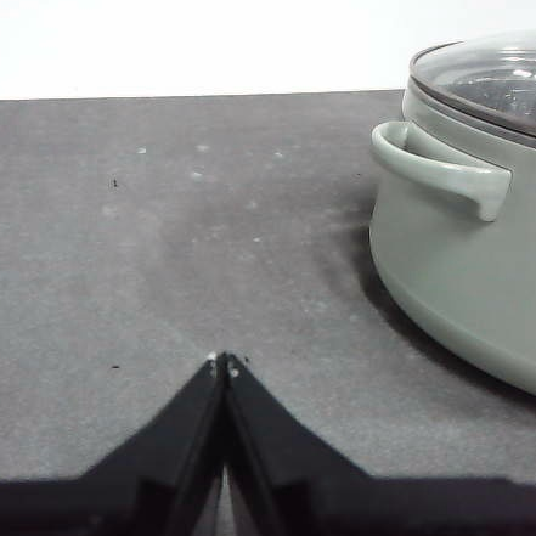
### What lateral correction lines the TCP up with the pot at (506, 248)?
right 12.7 cm

